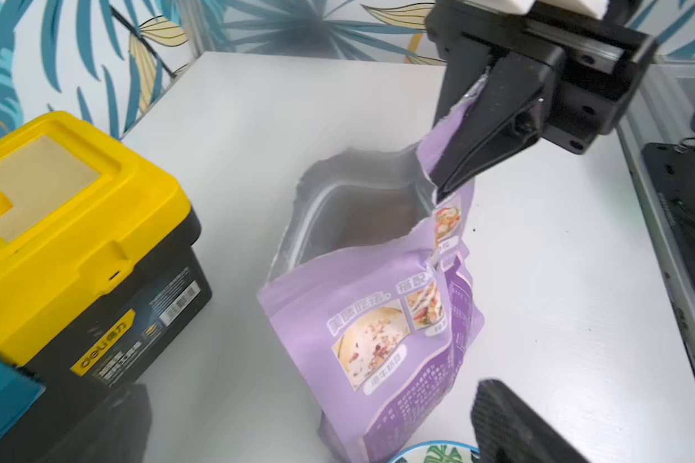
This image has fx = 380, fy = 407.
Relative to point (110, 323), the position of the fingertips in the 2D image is lower.
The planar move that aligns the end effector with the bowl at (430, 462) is 8.0 cm right and 17.6 cm down.
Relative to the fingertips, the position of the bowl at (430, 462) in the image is lower.
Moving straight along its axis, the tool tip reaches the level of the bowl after 8.0 cm.
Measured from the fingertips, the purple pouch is 8.2 cm away.
